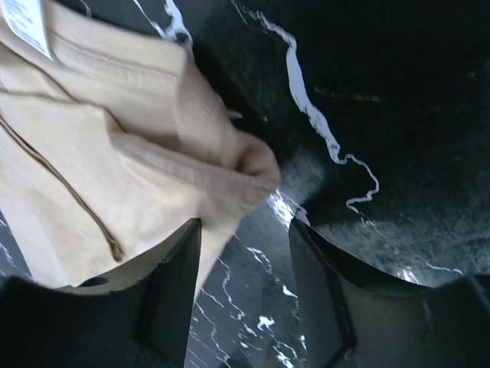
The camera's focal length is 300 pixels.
To get to the label at (23, 14) in this view, which way must the tan cloth at (121, 147) slide, left or right?
=> Left
If the tan cloth at (121, 147) were slid to the label at (23, 14), which way would it move in the image, down or up?
=> Up
